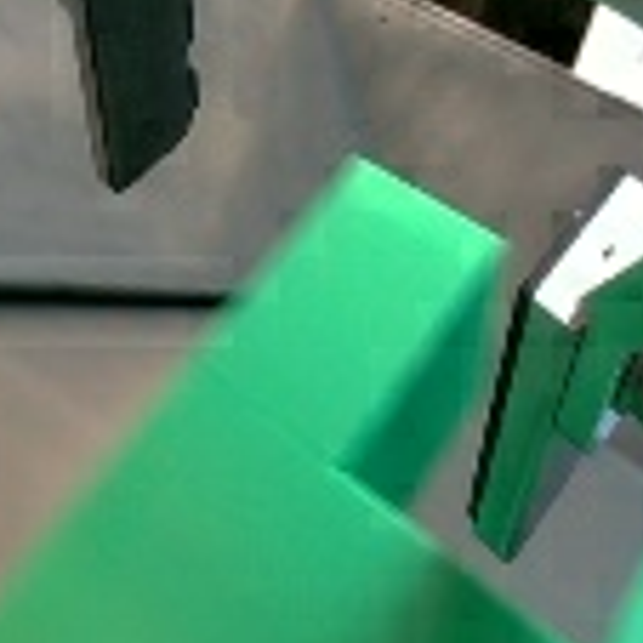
Between the point at (406, 486) and the point at (31, 270), the object deeper in the scene is the point at (31, 270).
The distance from the camera to the point at (42, 514) comes out to 223 millimeters.
The distance from the point at (14, 167) to the point at (31, 270) is 32 millimeters.
